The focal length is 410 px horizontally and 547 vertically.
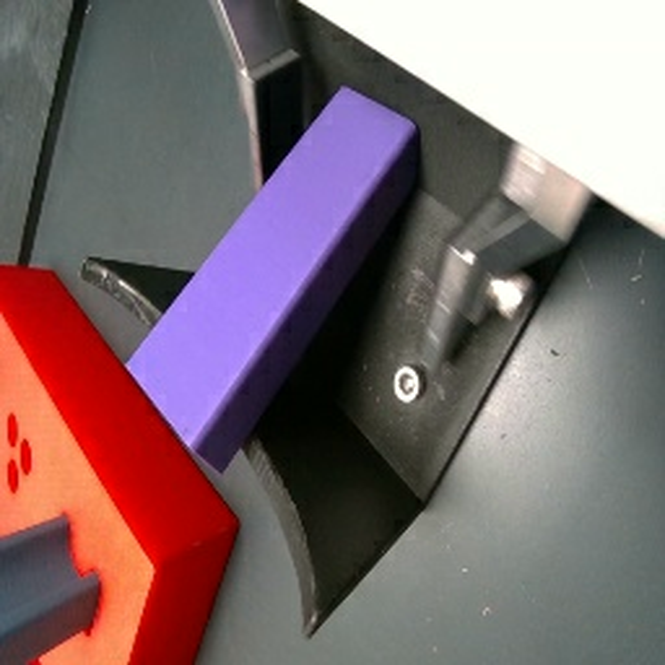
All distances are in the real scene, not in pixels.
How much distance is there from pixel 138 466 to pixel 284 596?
3.41 inches

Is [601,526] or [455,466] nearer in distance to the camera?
[601,526]

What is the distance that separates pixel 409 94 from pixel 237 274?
6.9cm

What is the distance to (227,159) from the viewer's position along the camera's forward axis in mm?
209

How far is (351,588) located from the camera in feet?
0.34

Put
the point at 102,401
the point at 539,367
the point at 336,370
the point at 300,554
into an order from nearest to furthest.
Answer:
the point at 300,554, the point at 539,367, the point at 336,370, the point at 102,401

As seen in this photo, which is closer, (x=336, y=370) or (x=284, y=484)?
(x=284, y=484)

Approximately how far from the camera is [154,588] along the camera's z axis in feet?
0.55

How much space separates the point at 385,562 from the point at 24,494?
0.669ft

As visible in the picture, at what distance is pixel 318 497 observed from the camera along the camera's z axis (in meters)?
0.12

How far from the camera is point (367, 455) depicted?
0.491ft

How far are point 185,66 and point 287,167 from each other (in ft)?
0.44

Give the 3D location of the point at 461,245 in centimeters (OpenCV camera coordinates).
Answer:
(3.7, -1.8, 11.1)

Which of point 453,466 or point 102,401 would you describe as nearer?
point 453,466

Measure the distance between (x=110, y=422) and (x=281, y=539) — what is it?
0.346ft

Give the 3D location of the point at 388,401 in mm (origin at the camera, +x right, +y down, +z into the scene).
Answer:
(24, 19, 153)

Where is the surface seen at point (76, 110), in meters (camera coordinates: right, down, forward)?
(-0.179, -0.122, 0.291)

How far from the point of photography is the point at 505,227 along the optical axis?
10.5 centimetres

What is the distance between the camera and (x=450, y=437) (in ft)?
0.46

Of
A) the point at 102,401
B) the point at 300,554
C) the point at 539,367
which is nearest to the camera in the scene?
the point at 300,554

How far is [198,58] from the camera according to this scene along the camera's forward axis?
0.22m

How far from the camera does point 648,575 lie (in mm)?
117

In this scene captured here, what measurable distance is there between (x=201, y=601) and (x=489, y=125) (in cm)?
20.3
